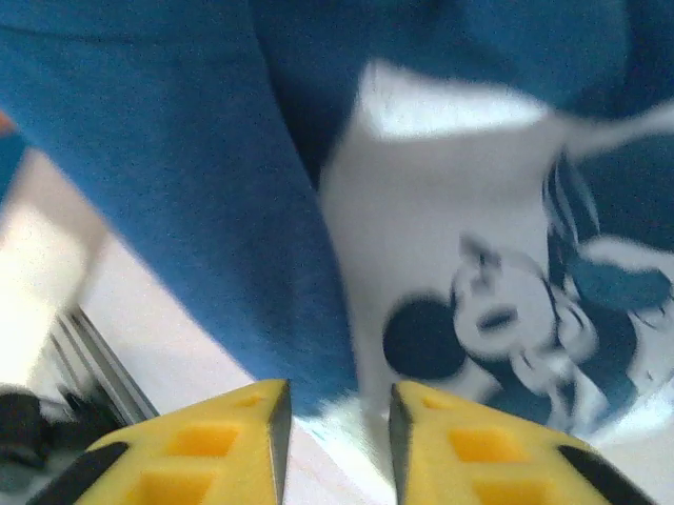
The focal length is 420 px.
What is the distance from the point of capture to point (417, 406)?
77 millimetres

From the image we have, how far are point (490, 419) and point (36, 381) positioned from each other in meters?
0.83

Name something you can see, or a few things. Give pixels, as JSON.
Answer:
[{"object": "t-shirt", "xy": [158, 158]}]

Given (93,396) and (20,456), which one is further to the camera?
(93,396)

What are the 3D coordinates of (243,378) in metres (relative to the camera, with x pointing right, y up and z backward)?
(-0.079, -0.109, -0.357)

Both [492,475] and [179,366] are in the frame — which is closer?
[492,475]

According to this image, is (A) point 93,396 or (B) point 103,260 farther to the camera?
(B) point 103,260

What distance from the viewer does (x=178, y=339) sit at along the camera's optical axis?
1.452 ft

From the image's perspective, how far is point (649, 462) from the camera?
6.96 inches

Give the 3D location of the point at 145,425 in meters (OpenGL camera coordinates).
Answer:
(-0.032, -0.029, -0.070)

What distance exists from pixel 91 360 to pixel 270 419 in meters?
0.61

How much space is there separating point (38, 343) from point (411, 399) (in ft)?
2.59

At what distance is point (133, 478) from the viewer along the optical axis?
5.6 centimetres

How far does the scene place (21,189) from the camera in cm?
60.9

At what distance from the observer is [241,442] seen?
0.213 ft

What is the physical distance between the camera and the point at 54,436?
1.347 ft

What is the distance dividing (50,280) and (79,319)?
0.290 ft

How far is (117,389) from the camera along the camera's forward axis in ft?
1.63
